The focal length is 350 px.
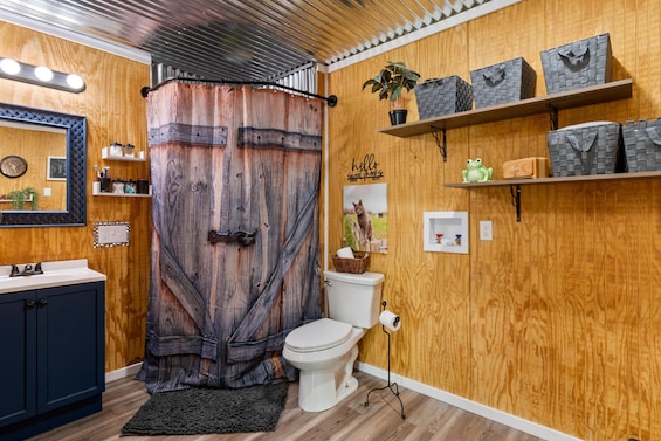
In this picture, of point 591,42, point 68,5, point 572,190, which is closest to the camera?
point 591,42

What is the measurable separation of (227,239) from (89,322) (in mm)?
960

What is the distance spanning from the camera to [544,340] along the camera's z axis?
1.94 metres

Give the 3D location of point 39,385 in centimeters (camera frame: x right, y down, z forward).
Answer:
(-165, 94, 207)

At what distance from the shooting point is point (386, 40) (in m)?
2.61

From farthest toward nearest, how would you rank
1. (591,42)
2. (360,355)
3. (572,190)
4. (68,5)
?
1. (360,355)
2. (68,5)
3. (572,190)
4. (591,42)

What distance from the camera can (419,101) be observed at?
2.17m

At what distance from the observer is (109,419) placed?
2.23 metres

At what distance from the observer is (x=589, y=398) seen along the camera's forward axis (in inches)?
70.8

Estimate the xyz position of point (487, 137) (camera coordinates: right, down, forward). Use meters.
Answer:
(0.97, -0.51, 2.14)

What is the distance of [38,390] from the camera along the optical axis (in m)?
2.07

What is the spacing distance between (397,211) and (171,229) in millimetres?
1642

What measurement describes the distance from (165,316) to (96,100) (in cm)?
167

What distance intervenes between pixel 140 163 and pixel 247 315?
1.50m

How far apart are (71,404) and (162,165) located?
1.60 meters

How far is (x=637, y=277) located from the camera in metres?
1.67

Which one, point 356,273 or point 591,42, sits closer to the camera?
point 591,42

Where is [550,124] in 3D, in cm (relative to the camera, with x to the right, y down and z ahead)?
(121, -53, 189)

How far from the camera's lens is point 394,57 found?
102 inches

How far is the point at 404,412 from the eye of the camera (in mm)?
2245

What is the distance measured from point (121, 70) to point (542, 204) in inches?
122

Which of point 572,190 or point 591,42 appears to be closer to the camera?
point 591,42
